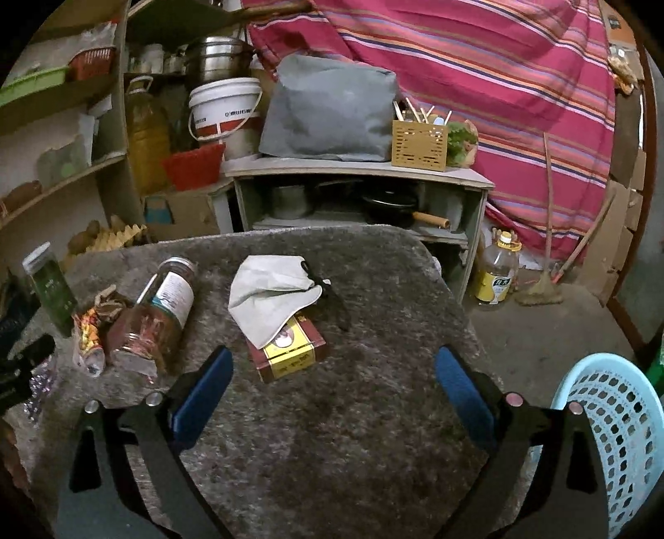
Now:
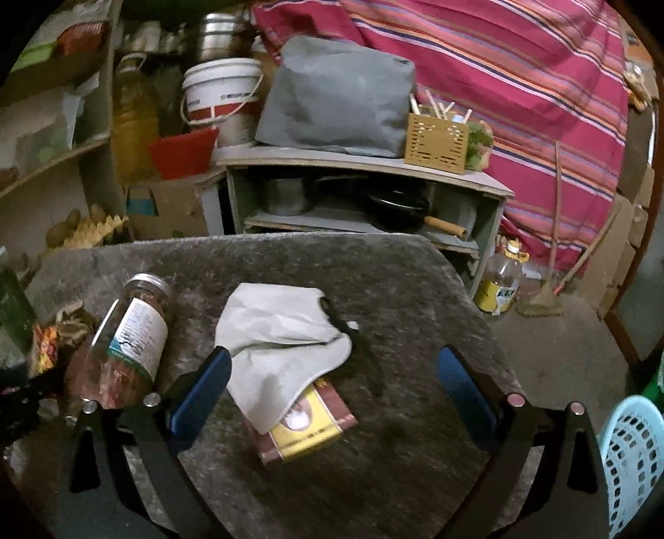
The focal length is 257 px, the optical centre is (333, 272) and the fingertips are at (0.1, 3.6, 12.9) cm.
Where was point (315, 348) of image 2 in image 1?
[297, 293]
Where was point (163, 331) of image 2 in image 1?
[190, 296]
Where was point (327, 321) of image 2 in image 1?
[307, 276]
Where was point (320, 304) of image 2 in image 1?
[302, 265]
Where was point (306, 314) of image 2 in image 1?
[292, 272]
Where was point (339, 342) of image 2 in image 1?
[314, 289]
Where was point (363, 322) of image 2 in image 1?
[339, 286]
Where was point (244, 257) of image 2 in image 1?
[251, 247]
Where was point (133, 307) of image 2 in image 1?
[169, 277]
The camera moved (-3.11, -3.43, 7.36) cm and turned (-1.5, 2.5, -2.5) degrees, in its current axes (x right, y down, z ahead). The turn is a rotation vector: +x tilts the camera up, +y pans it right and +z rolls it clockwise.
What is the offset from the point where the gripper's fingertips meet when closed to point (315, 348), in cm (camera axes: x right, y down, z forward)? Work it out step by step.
Same point in image 1: (297, 293)
Lens distortion: small
With the camera's turn undone = (297, 293) rotated by (1.5, -2.5, 2.5) degrees = (285, 285)
Disparity in y = 285 - 348 = -63 px
Pixels from centre = 285 - 272 = 13 px
Depth = (focal length * move down - pixels from centre * move ahead) / disparity = (257 * (-3.43) - 13 * 7.36) / (-63) = (-881.51 - 95.68) / (-63) = -977.19 / (-63) = 15.5 cm
Right of the camera ~ -1.1 cm
Down from the camera ~ 4.8 cm
From the fingertips = (right, down, depth) - fingertips = (-1.1, 4.8, 15.5) - (0.1, 3.6, 12.9) = (-1.2, 1.2, 2.6) cm
Would closing now pinch that exact spot? no
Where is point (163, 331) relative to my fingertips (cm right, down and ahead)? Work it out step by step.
Same point in image 1: (190, 296)
Lens distortion: too large to triangulate
Depth ~ 16.9 cm
Right of the camera ~ -13.7 cm
Down from the camera ~ 4.7 cm
From the fingertips = (right, down, depth) - fingertips = (-13.7, 4.7, 16.9) - (0.1, 3.6, 12.9) = (-13.8, 1.1, 4.0) cm
Would closing now pinch that exact spot? no
